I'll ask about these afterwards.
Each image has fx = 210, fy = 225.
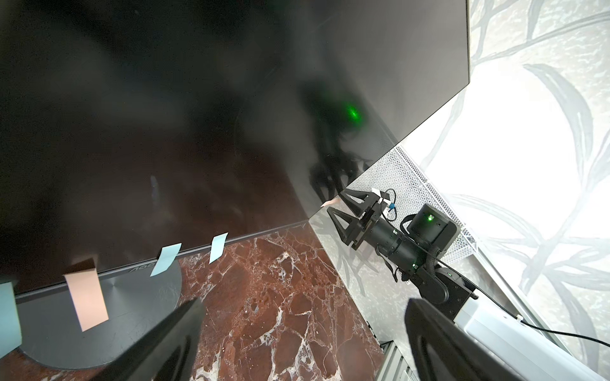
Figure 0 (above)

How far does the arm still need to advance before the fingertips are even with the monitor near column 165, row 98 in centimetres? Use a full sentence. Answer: Moving straight along its axis, the tool tip reaches the level of the monitor near column 165, row 98 after 4.9 cm.
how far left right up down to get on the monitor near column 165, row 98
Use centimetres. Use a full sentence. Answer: For the TCP to aim directly at the monitor near column 165, row 98, the required in-plane correction is 6.7 cm to the left and 7.8 cm up.
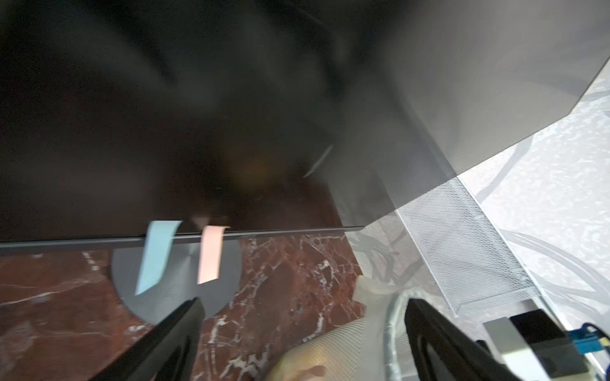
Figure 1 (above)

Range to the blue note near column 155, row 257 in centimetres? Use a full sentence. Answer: The blue note near column 155, row 257 appears at a camera distance of 18.1 cm.
